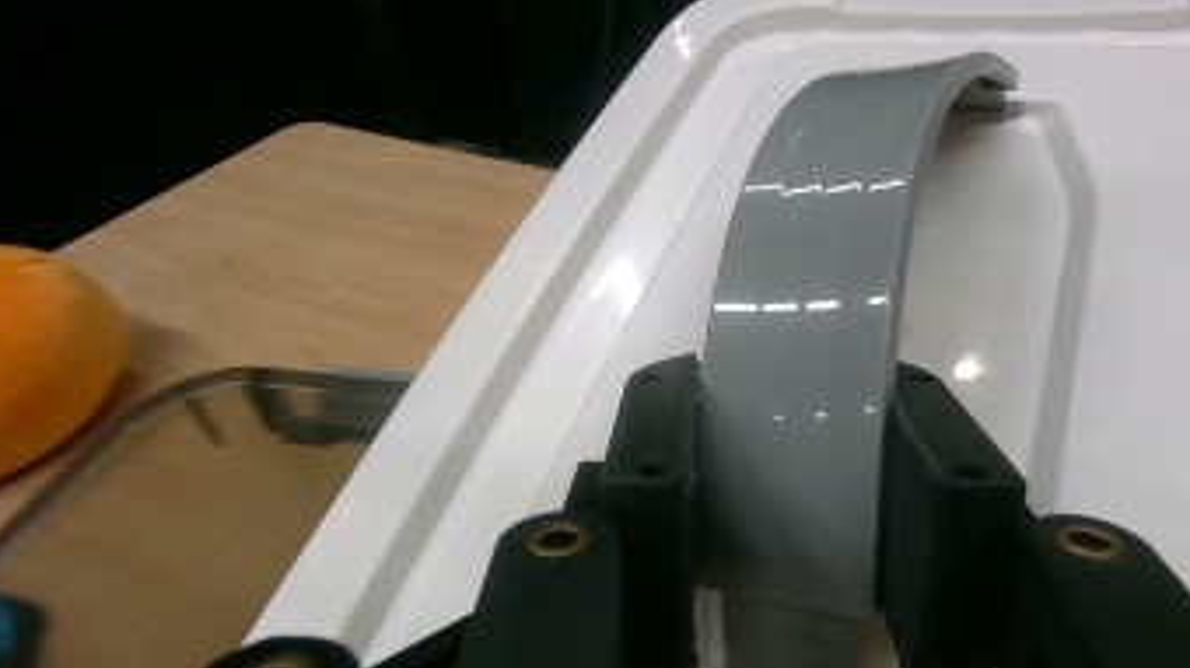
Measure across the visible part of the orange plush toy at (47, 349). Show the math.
Actual size: about 10.5 cm
Edges: (47, 253), (47, 452)
Size in the image = 452 - 253 = 199 px
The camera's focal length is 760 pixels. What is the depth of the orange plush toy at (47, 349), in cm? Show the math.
Distance from the camera = focal length * actual size / size in the image = 760 * 10.5 / 199 = 40.1 cm
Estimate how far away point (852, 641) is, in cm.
9.3
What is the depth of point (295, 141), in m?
0.685
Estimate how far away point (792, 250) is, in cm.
9.8
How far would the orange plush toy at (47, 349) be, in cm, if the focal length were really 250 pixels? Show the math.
Distance from the camera = focal length * actual size / size in the image = 250 * 10.5 / 199 = 13.2 cm
